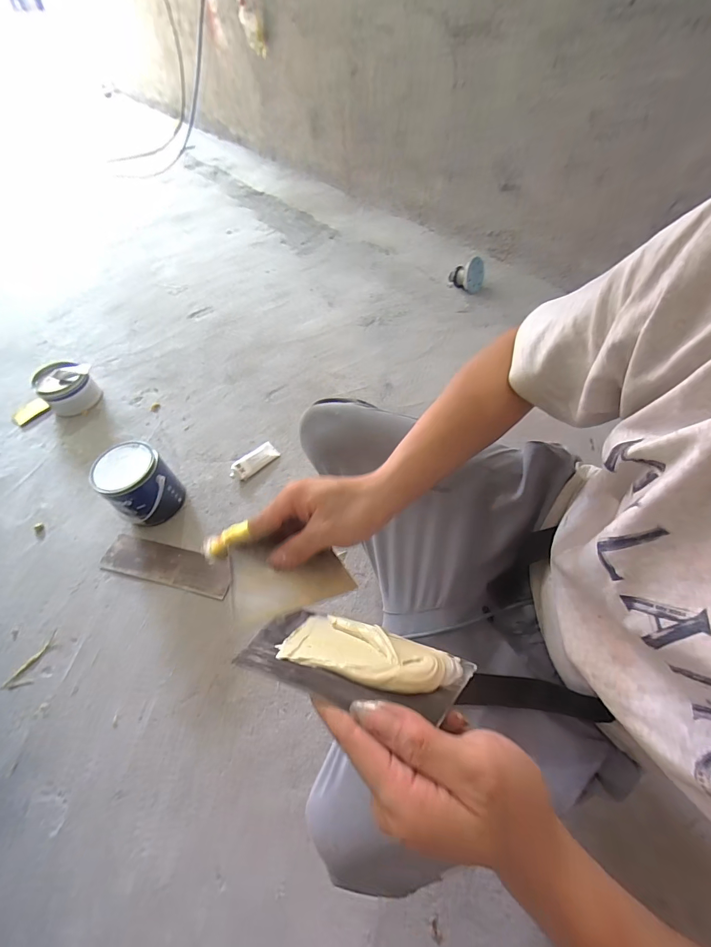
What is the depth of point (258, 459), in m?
1.002
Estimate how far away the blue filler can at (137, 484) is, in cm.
91.6
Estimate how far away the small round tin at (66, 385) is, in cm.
116.1
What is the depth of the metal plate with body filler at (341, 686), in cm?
24.9
